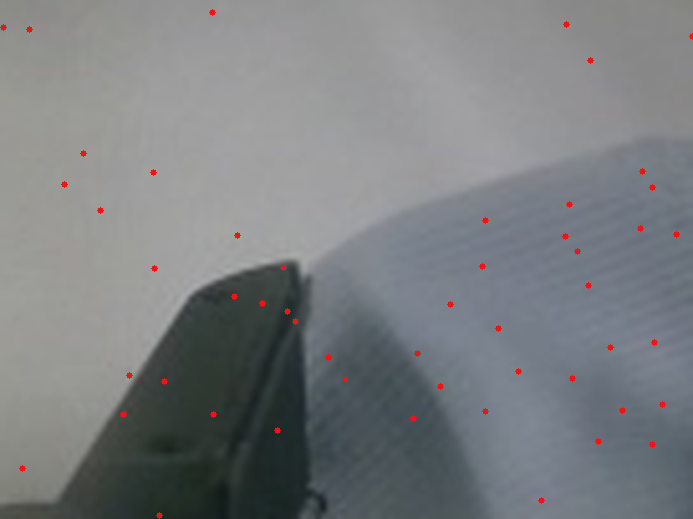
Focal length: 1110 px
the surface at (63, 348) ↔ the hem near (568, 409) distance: 64 mm
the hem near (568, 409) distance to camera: 94 mm
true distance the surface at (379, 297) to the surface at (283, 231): 36 mm
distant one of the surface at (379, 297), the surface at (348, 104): the surface at (348, 104)
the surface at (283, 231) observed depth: 137 mm
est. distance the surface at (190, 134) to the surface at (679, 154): 65 mm
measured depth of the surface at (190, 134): 148 mm
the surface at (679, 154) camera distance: 115 mm
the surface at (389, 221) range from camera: 124 mm
